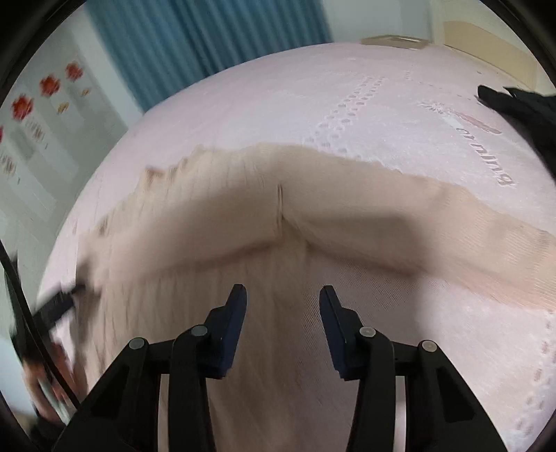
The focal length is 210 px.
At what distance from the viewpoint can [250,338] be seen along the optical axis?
5.43 inches

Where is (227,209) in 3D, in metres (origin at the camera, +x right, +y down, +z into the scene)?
(-0.055, -0.029, 0.214)

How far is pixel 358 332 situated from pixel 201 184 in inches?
9.69

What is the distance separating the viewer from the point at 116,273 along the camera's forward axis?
0.217 m

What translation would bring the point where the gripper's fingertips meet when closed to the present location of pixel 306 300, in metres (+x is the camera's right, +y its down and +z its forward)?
(0.016, 0.010, 0.022)

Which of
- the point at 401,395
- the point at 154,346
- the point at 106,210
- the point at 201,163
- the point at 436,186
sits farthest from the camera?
the point at 106,210

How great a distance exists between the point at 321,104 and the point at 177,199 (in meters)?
0.288

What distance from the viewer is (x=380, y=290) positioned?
5.51 inches

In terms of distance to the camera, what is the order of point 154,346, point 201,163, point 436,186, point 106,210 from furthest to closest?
point 106,210, point 201,163, point 436,186, point 154,346

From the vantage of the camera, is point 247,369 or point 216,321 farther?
point 247,369

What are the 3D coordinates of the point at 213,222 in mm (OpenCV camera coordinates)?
(-69, -14, 209)

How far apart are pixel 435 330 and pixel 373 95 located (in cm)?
39.5

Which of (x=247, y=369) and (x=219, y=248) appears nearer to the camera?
(x=247, y=369)

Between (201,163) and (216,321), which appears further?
(201,163)

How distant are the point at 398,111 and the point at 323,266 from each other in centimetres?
29.0

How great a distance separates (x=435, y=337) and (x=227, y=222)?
20.3cm

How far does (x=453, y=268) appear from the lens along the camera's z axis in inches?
5.01

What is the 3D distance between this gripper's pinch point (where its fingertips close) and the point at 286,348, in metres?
0.039

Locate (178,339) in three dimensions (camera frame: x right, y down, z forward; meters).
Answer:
(-0.040, 0.040, 0.069)

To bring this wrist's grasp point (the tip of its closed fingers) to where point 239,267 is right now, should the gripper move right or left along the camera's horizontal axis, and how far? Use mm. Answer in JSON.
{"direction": "left", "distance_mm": 36}

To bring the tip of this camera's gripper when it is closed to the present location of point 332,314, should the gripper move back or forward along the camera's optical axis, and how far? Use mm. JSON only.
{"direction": "back", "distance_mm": 38}

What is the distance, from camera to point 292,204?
193mm

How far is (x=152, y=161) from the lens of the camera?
0.411 metres

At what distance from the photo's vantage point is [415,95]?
11.38 inches

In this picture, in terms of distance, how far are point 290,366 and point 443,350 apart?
4.23 inches

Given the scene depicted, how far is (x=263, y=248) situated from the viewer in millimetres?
177

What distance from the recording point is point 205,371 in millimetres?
65
